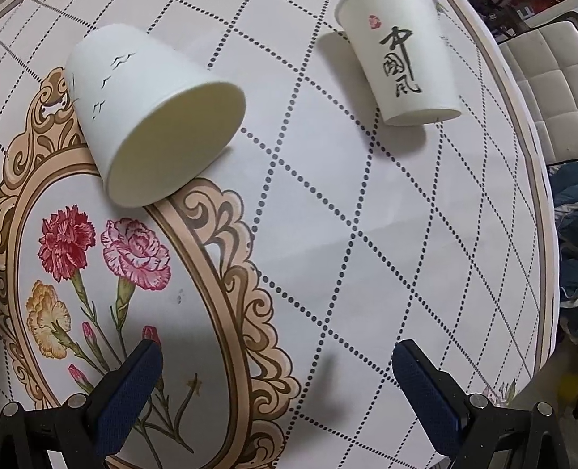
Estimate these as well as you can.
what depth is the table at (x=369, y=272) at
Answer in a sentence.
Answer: The camera is 167 millimetres from the table at (x=369, y=272).
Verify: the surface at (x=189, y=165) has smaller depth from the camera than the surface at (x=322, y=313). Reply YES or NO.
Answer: YES.
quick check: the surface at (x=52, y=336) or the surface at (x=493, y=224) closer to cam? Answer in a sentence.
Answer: The closer one is the surface at (x=52, y=336).
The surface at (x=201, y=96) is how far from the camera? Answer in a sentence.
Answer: The camera is 88 millimetres from the surface at (x=201, y=96).
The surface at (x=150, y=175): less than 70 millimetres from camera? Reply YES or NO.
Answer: NO.
